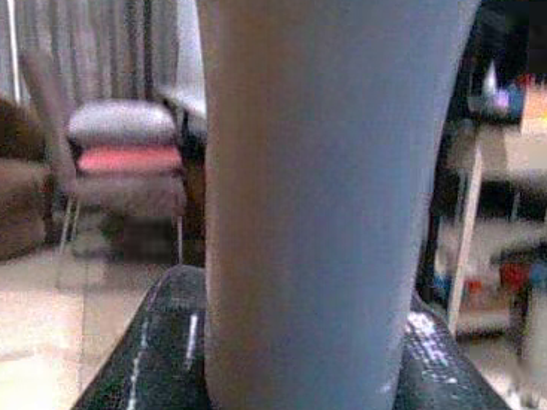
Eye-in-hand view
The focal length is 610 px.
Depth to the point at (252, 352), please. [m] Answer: 0.056 meters.
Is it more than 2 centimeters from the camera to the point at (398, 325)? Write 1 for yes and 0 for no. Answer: 1
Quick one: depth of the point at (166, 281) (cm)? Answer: 8.3 centimeters.
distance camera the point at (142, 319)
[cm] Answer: 7.1 centimeters.
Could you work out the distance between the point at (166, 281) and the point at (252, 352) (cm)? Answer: 3.0 centimeters.
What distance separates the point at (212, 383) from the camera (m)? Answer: 0.062 meters.
